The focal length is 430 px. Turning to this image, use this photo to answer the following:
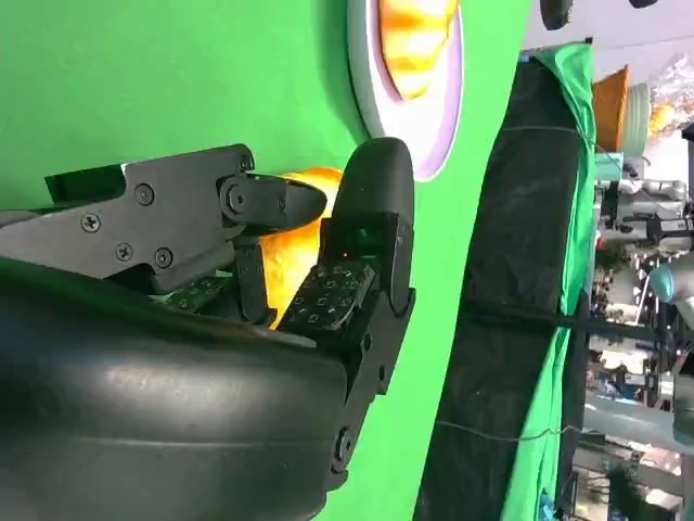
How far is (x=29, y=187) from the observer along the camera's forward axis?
125 mm

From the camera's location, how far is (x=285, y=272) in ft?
0.616

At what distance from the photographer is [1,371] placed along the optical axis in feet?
0.136

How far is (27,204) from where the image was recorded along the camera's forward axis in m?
0.124

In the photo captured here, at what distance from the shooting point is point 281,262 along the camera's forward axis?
0.185 m

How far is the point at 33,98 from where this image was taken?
0.123m
